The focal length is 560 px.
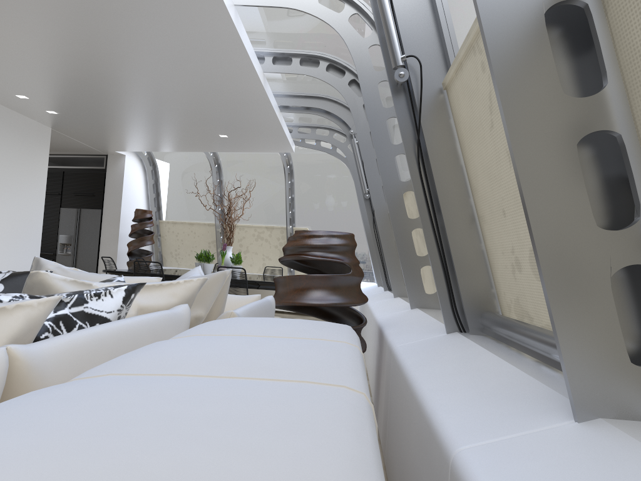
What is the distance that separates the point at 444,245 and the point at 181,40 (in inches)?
132

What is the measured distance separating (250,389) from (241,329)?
0.64 metres

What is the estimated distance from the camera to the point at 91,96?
6893mm

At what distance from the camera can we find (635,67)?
1.11m

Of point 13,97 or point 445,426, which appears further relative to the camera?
point 13,97

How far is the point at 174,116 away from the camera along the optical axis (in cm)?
761

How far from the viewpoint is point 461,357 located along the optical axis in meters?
2.10

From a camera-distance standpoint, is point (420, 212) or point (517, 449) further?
point (420, 212)

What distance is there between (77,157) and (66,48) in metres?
6.91

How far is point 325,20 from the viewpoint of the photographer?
14.4 feet

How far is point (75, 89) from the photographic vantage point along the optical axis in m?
6.67

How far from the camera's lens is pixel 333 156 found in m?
10.1

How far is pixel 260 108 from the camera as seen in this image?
690cm

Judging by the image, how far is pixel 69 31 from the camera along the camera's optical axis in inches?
191

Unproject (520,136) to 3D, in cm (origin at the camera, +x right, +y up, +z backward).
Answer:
(43, 23, -121)

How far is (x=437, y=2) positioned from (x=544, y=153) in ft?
5.68

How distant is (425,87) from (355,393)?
7.19ft

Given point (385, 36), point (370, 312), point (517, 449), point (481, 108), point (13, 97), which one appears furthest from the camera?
point (13, 97)

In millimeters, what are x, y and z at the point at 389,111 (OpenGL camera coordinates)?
(539, 1002, -4326)

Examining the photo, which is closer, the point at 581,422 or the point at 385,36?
the point at 581,422

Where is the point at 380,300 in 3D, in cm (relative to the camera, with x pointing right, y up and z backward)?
(65, -64, -595)

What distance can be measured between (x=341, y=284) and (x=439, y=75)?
1.38 metres

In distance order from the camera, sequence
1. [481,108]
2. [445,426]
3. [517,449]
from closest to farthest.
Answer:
[517,449]
[445,426]
[481,108]
